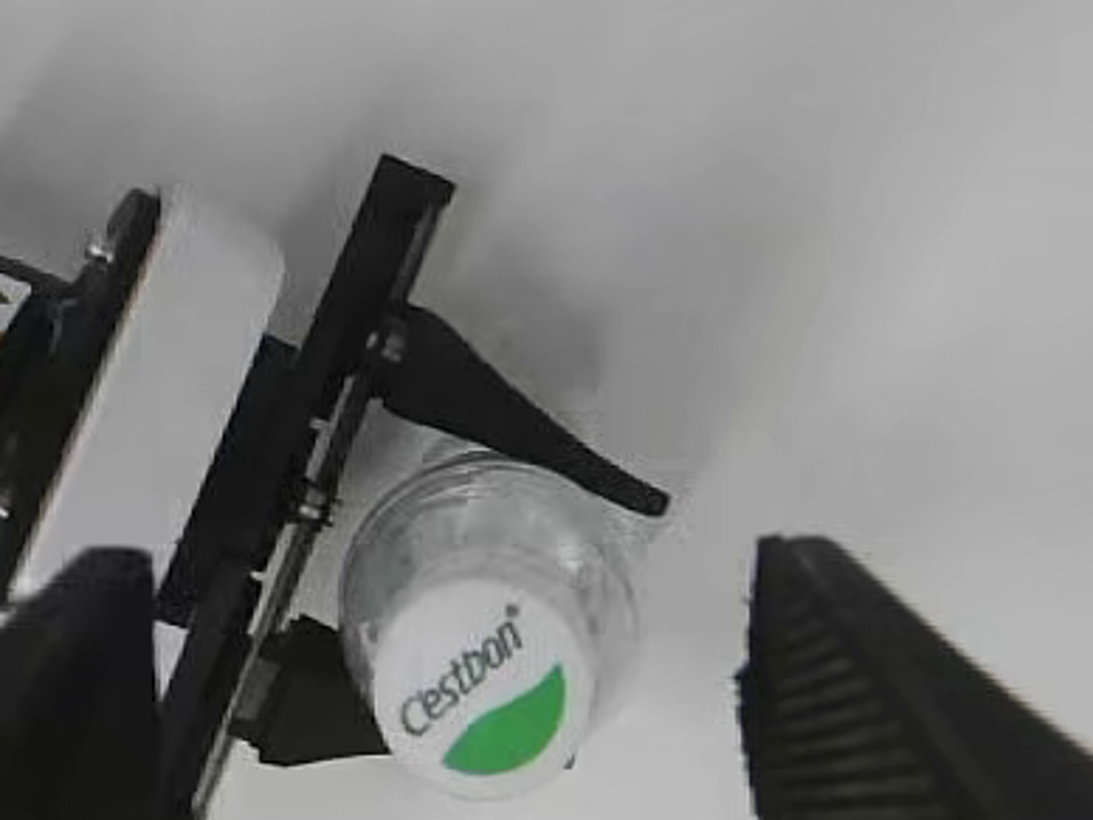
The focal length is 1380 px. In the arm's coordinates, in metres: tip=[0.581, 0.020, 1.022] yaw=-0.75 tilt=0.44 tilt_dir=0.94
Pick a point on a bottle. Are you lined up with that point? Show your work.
Bottle: pixel (488, 607)
Going straight down, the gripper lands at: (491, 491)
Error right in the picture ≈ 0.001 m
Error up in the picture ≈ -0.013 m
Picture right, in the arm's axes = (cos(yaw), sin(yaw)) = (cos(-0.75), sin(-0.75)) = (0.732, -0.682)
Picture up, in the arm's axes = (-sin(yaw), cos(yaw)) = (0.682, 0.732)
Move = error right · picture right + error up · picture up = 0.001 · (0.732, -0.682) + (-0.013) · (0.682, 0.732) = (-0.008, -0.010) m
New position = tip + move = (0.581, 0.020) + (-0.008, -0.010) = (0.573, 0.010) m
Distance to move = √((-0.008)² + (-0.010)²) = 0.013 m
Lined up (within 0.02 m)? 0.013 < 0.02, so yes
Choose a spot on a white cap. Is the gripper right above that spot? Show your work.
White cap: pixel (483, 663)
Going straight down, the gripper lands at: (491, 491)
Error right in the picture ≈ 0.000 m
Error up in the picture ≈ -0.021 m
Picture right, in the arm's axes = (cos(yaw), sin(yaw)) = (cos(-0.75), sin(-0.75)) = (0.732, -0.682)
Picture up, in the arm's axes = (-sin(yaw), cos(yaw)) = (0.682, 0.732)
Move = error right · picture right + error up · picture up = 0.000 · (0.732, -0.682) + (-0.021) · (0.682, 0.732) = (-0.014, -0.015) m
New position = tip + move = (0.581, 0.020) + (-0.014, -0.015) = (0.567, 0.005) m
Distance to move = √((-0.014)² + (-0.015)²) = 0.021 m
Lined up (within 0.02 m)? 0.021 ≥ 0.02, so no
